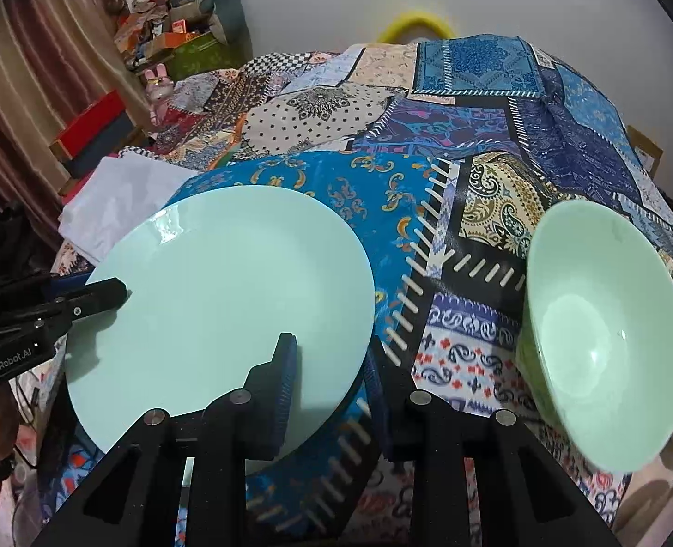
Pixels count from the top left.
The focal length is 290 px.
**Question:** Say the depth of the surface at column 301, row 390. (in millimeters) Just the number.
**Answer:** 113

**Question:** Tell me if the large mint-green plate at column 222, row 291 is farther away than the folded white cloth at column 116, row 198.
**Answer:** No

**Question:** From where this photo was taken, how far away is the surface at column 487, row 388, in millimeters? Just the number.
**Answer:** 115

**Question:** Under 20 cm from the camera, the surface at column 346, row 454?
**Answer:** Yes

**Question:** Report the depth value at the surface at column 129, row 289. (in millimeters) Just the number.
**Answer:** 154

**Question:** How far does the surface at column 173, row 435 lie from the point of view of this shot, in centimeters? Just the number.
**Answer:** 6.0

